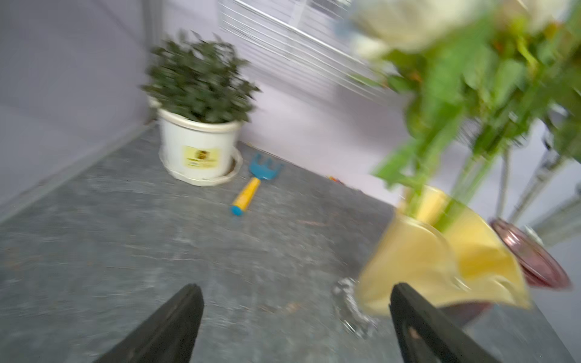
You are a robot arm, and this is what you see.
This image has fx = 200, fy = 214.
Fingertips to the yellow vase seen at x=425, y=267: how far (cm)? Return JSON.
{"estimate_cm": 19.6}
